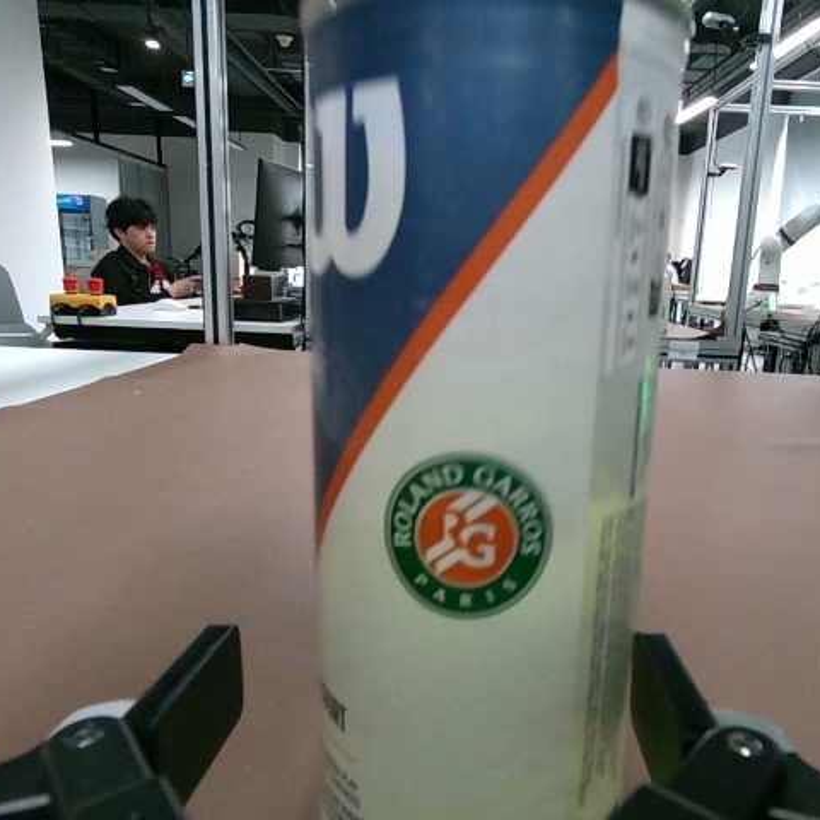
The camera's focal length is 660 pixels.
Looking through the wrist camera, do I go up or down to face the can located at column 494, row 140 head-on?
Up
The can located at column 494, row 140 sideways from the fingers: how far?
Right 1.3 centimeters
